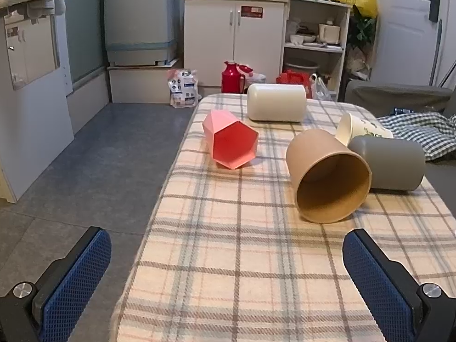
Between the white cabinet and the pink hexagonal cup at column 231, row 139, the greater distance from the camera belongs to the white cabinet.
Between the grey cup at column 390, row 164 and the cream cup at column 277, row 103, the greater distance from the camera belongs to the cream cup.
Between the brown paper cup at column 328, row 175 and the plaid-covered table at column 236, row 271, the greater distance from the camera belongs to the brown paper cup.
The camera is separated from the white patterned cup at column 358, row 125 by 386 mm.
